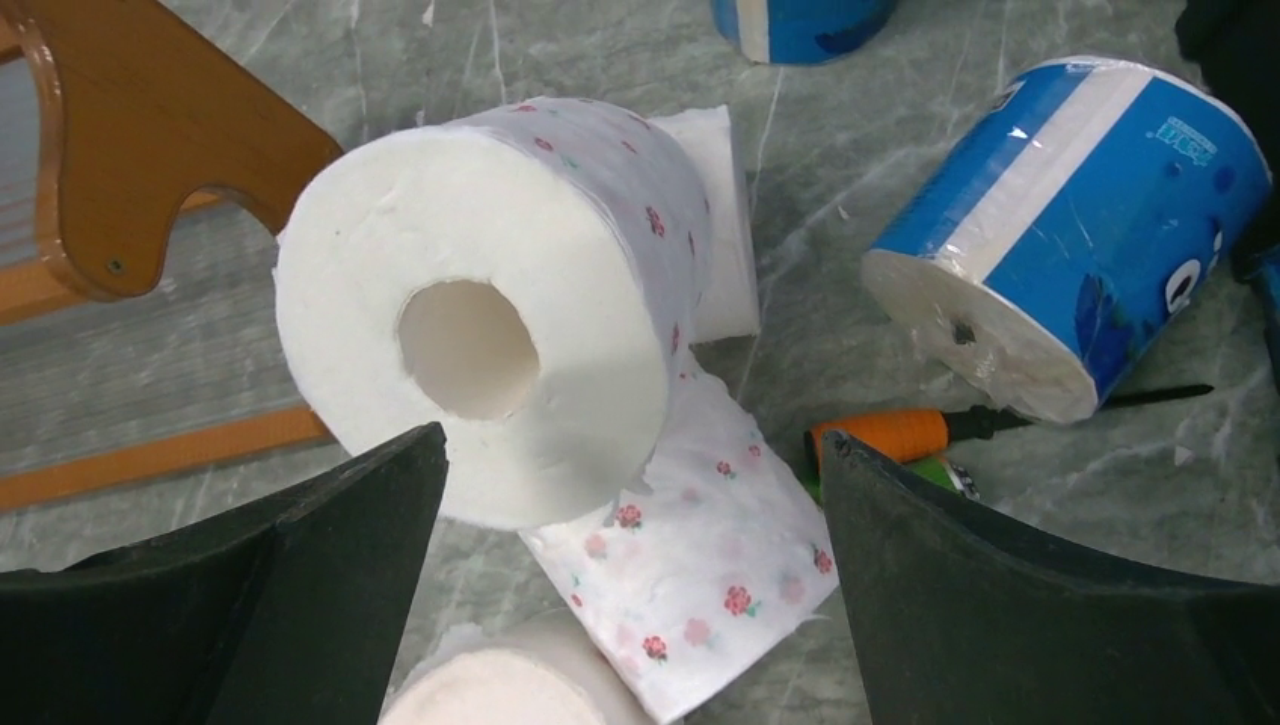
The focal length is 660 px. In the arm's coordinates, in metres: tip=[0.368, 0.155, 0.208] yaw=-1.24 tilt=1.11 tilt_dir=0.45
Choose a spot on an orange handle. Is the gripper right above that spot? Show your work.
Orange handle: pixel (904, 434)
Going straight down, the gripper lands at: (652, 451)
Offset right in the image: about 0.084 m
Offset up in the image: about 0.020 m
Image right, in the arm's axes = (cos(yaw), sin(yaw)) = (cos(-1.24), sin(-1.24)) = (0.325, -0.946)
Image up, in the arm's axes = (-sin(yaw), cos(yaw)) = (0.946, 0.325)
Move = offset right * image right + offset up * image up = 0.084 * (0.325, -0.946) + 0.020 * (0.946, 0.325) = (0.046, -0.073) m
Target = tip + move = (0.368, 0.155) + (0.046, -0.073) = (0.414, 0.082) m
Distance to move = sqrt(0.046^2 + (-0.073)^2) = 0.086 m
Lined up (within 0.02 m)? 0.086 >= 0.02, so no
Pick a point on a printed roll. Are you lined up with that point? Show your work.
Printed roll: pixel (1086, 204)
Going straight down, the gripper lands at: (652, 451)
Offset right in the image: about 0.140 m
Offset up in the image: about 0.089 m
Image right, in the arm's axes = (cos(yaw), sin(yaw)) = (cos(-1.24), sin(-1.24)) = (0.325, -0.946)
Image up, in the arm's axes = (-sin(yaw), cos(yaw)) = (0.946, 0.325)
Move = offset right * image right + offset up * image up = 0.140 * (0.325, -0.946) + 0.089 * (0.946, 0.325) = (0.130, -0.104) m
Target = tip + move = (0.368, 0.155) + (0.130, -0.104) = (0.498, 0.051) m
Distance to move = sqrt(0.130^2 + (-0.104)^2) = 0.166 m
Lined up (within 0.02 m)? 0.166 >= 0.02, so no
